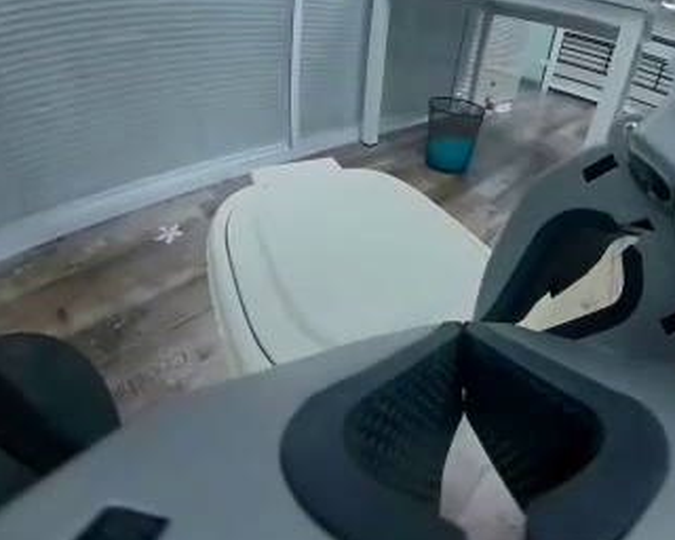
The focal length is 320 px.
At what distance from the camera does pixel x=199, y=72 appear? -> 0.875 meters.
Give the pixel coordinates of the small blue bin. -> x=454, y=133
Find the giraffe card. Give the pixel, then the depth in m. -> Not in frame.
